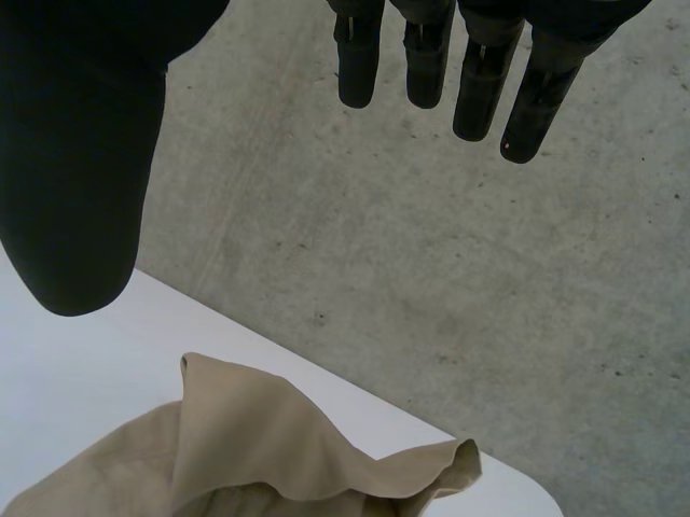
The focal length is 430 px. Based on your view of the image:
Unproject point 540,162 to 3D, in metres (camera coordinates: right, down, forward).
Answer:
(0.282, -0.132, 0.598)

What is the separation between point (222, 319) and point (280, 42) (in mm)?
446

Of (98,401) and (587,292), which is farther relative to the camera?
(587,292)

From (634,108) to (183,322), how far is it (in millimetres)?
712

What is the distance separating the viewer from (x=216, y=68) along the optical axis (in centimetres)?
66.3

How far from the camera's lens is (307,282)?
68.7 centimetres

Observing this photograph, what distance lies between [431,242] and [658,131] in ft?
1.097

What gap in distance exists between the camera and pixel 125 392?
1.592ft

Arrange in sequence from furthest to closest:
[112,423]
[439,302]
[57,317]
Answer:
[439,302], [57,317], [112,423]

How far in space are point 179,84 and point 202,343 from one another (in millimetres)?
411

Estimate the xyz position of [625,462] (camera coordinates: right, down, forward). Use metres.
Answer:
(0.430, 0.314, 0.636)

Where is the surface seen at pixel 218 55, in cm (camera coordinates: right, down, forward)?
(-19.2, -31.2, 66.0)

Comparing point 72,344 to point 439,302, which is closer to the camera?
point 72,344

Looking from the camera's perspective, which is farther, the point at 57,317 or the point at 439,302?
the point at 439,302

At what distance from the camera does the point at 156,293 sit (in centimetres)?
69.1

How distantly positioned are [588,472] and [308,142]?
0.667m

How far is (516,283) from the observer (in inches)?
24.72

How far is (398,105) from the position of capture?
0.624m

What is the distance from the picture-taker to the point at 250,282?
70.4 centimetres

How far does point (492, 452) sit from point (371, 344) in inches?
10.20

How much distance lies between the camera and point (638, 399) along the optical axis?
2.030ft

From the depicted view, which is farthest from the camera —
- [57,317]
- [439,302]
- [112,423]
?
[439,302]

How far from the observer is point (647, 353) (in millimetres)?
607
